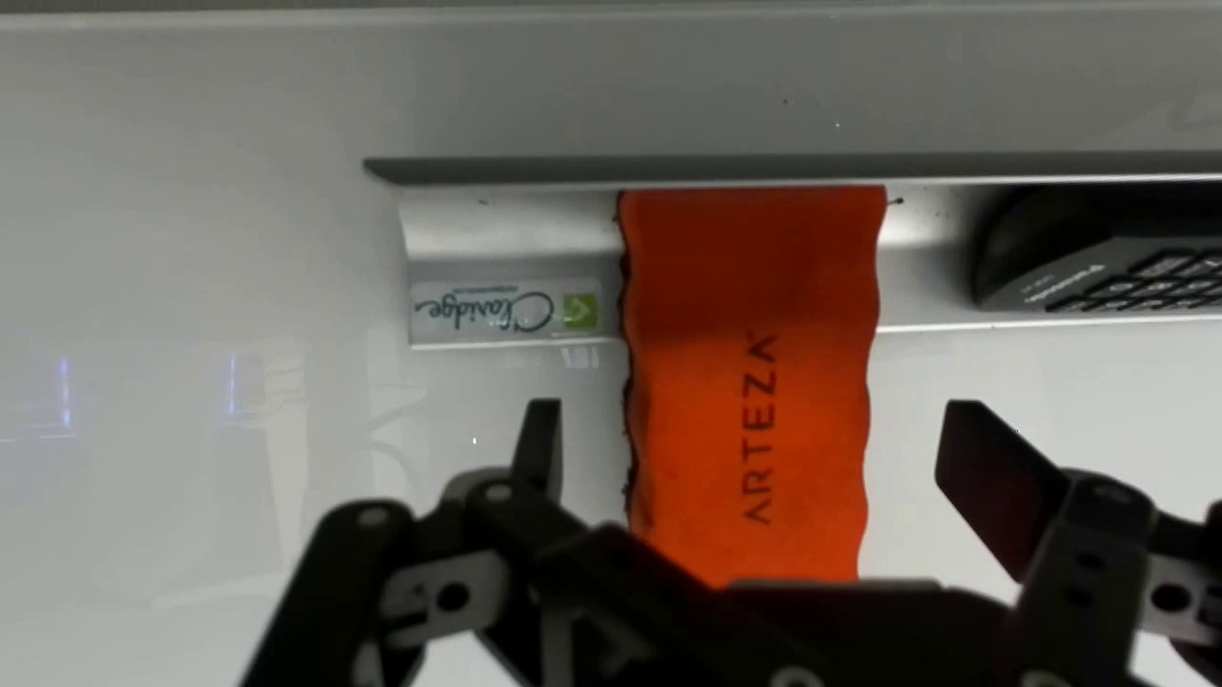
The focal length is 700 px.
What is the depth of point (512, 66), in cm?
19.9
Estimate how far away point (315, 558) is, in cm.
9.8
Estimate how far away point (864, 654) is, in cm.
8.4
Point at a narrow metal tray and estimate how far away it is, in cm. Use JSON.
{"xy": [505, 218], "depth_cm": 17.7}
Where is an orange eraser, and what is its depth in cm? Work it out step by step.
Position in the image: (753, 277)
Opposite edges: (630, 388), (867, 384)
Size in pixels = √((867 - 630)² + (388 - 384)²) = 237 px
Real size ≈ 5.3 cm
Distance = focal length × real size / size in pixels = 700 × 5.3 / 237 = 15.7 cm
